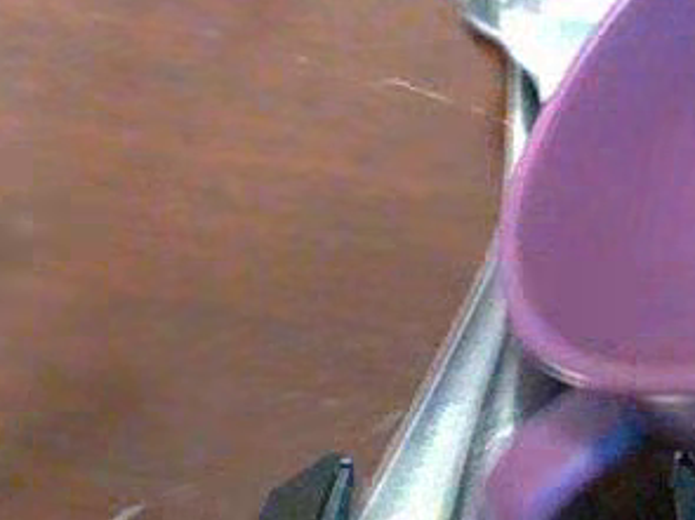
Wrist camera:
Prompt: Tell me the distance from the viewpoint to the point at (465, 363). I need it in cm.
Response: 13.8 cm.

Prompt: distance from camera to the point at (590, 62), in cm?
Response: 12.6 cm.

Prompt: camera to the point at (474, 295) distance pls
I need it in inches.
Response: 5.8 in.

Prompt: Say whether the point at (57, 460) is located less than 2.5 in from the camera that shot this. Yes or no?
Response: No.

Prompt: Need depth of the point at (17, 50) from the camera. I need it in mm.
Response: 217 mm.

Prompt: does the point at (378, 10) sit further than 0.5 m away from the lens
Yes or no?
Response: No.

